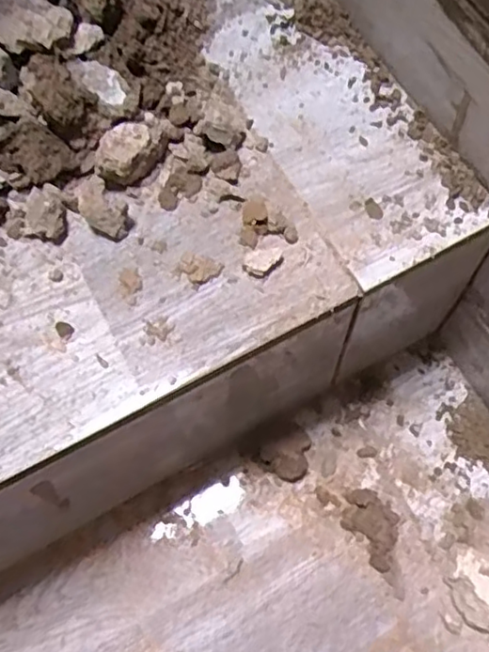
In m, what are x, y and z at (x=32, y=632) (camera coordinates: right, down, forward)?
(-0.145, 0.211, 0.465)

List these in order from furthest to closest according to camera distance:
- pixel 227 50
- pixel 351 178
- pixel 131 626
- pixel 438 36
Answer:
pixel 131 626, pixel 227 50, pixel 351 178, pixel 438 36

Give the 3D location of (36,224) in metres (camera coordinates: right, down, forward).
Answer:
(-0.110, -0.054, 0.352)

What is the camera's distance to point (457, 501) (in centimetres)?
48.2

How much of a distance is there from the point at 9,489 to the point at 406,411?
30.2 cm

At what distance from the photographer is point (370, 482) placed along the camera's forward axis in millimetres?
489

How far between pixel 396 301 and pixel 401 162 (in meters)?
0.198

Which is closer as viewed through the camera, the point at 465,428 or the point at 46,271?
the point at 46,271

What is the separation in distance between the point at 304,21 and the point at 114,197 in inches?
6.79

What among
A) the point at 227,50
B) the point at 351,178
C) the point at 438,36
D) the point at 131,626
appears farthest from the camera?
the point at 131,626

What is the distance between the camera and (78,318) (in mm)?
341

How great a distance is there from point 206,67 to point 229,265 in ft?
0.446

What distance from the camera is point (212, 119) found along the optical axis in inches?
14.10

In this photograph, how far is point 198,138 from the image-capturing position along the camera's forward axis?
0.373 metres

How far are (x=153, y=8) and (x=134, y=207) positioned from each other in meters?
0.126

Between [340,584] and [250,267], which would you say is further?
[340,584]

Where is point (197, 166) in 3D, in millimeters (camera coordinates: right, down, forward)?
(-26, -89, 367)

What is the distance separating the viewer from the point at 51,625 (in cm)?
46.6

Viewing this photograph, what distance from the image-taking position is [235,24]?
0.411m

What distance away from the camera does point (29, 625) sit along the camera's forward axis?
1.530 ft

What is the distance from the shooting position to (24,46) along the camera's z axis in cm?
37.9

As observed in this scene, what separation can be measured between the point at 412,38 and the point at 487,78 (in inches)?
2.39

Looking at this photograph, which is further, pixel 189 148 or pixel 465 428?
pixel 465 428
